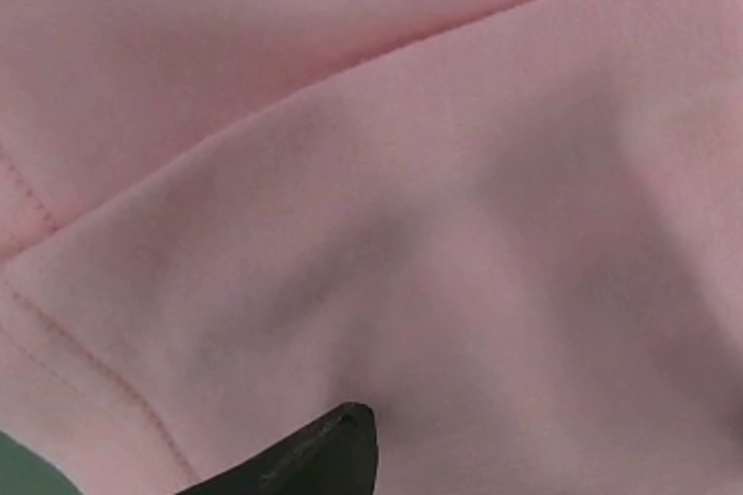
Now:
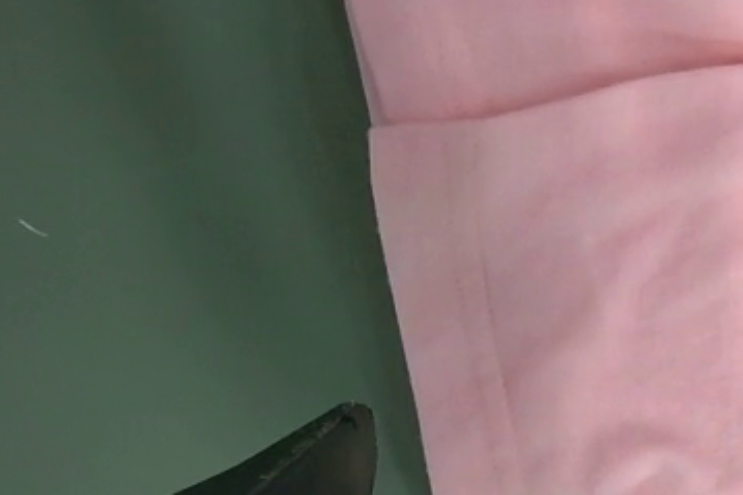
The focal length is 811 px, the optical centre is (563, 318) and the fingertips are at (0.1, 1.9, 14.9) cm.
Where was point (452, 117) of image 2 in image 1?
[5, 253]
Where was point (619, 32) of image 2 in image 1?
[179, 73]
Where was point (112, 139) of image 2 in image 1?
out of view
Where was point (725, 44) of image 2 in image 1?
[326, 45]
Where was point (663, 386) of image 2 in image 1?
out of view
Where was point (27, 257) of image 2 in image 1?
out of view
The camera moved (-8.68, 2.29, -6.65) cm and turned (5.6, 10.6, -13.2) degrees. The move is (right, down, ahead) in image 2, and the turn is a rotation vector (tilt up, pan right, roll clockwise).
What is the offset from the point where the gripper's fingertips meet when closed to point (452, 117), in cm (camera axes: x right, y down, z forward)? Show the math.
In image 1: (5, 253)
Lens distortion: small
With the camera's turn undone = (5, 253) rotated by (-5.6, -10.6, 13.2) degrees = (-214, 164)
Parallax in x = -214 − 452 = -666 px
Pixels from centre = -214 − 563 = -777 px
Depth = (focal length × move right − pixels from centre × move ahead) / parallax = (811 × (-8.68) − (-777) × (-6.65)) / (-666) = (-7039.48 − 5167.05) / (-666) = -12206.53 / (-666) = 18.3 cm
Right of the camera = (x − centre x) × depth / focal length = (452 − 563) × 18.3 / 811 = -2.5 cm
Down from the camera = (y − centre y) × depth / focal length = (117 − 318) × 18.3 / 811 = -4.5 cm
From the fingertips = (right, down, depth) − fingertips = (-2.5, -4.5, 18.3) − (0.1, 1.9, 14.9) = (-2.6, -6.4, 3.4) cm
Between the fingers? no
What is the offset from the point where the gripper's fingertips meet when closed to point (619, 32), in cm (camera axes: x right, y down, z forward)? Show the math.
In image 1: (179, 73)
Lens distortion: small
With the camera's turn undone = (179, 73) rotated by (-5.6, -10.6, 13.2) degrees = (58, 32)
Parallax in x = 58 − 619 = -561 px
Pixels from centre = 58 − 563 = -505 px
Depth = (focal length × move right − pixels from centre × move ahead) / parallax = (811 × (-8.68) − (-505) × (-6.65)) / (-561) = (-7039.48 − 3358.25) / (-561) = -10397.73 / (-561) = 18.5 cm
Right of the camera = (x − centre x) × depth / focal length = (619 − 563) × 18.5 / 811 = 1.3 cm
Down from the camera = (y − centre y) × depth / focal length = (32 − 318) × 18.5 / 811 = -6.5 cm
From the fingertips = (right, down, depth) − fingertips = (1.3, -6.5, 18.5) − (0.1, 1.9, 14.9) = (1.2, -8.4, 3.6) cm
Between the fingers? no
